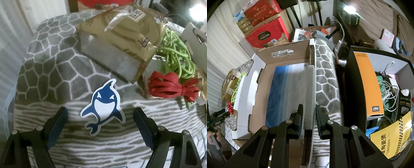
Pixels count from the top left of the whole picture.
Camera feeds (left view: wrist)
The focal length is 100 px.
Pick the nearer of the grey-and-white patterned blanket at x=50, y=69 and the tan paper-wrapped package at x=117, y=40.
The tan paper-wrapped package is closer.
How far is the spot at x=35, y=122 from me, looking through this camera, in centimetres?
Depth: 10.4 cm.
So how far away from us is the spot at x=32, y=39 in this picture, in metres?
0.161 m from the camera.
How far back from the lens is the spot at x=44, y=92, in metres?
Roughly 0.121 m.
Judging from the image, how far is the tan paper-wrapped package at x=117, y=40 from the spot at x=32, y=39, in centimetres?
About 19.5 cm, straight-line.
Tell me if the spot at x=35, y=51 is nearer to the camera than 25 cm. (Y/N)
Y
